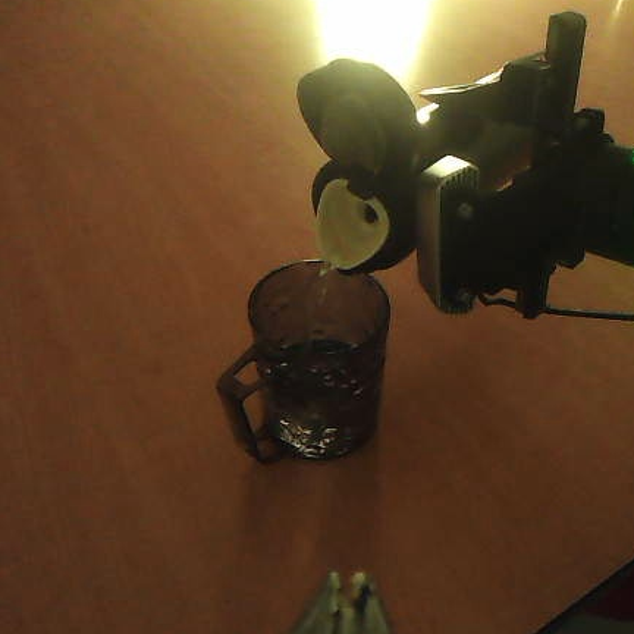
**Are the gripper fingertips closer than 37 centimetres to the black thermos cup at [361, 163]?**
Yes

